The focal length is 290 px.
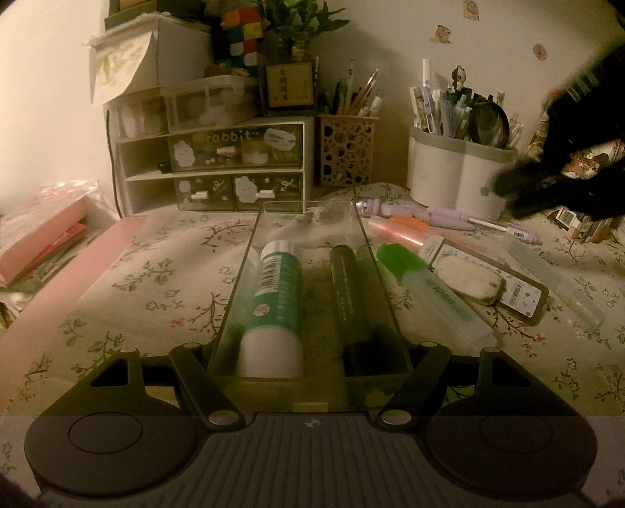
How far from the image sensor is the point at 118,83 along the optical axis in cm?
18.4

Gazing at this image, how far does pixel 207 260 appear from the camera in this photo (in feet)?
0.76

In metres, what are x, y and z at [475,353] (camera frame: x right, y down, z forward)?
(0.097, 0.052, 0.147)

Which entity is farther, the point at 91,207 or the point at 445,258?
the point at 91,207

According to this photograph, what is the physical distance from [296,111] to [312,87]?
0.123ft

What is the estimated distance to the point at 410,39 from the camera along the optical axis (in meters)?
0.31

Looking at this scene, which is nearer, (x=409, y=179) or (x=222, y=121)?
(x=222, y=121)

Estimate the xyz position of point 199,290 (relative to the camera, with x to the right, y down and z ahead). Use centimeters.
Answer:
(-8.1, 1.9, 20.1)

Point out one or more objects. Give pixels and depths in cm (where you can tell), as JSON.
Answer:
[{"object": "green-and-white glue stick", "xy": [275, 301], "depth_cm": 14.7}, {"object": "worn eraser", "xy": [468, 281], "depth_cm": 18.8}, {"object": "white pen holder", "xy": [457, 172], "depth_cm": 28.8}, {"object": "green-capped highlighter", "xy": [425, 289], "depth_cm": 18.5}, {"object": "dark marker", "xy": [346, 296]}, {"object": "perforated pen cup", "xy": [346, 150], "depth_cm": 36.0}]

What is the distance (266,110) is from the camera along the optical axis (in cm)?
32.6

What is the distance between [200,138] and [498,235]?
13.31 inches

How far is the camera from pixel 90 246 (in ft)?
0.86

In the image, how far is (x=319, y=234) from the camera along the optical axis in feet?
0.86

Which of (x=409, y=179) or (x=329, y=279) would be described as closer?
(x=329, y=279)

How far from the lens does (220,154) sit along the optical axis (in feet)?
0.90

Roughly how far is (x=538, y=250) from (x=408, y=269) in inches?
7.52

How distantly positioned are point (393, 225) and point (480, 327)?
0.438 feet

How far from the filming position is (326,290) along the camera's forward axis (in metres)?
0.20
